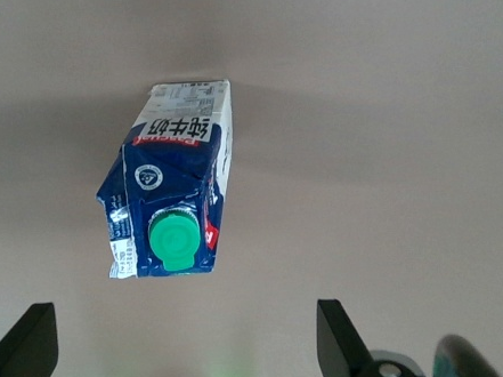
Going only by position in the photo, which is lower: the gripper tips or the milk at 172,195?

In the photo, the gripper tips appear lower than the milk at 172,195.

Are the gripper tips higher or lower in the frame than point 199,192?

In the frame, the gripper tips appear lower than point 199,192.

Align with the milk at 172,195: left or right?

Left, no doubt.

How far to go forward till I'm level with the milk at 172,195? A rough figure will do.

About 104 millimetres along the axis.

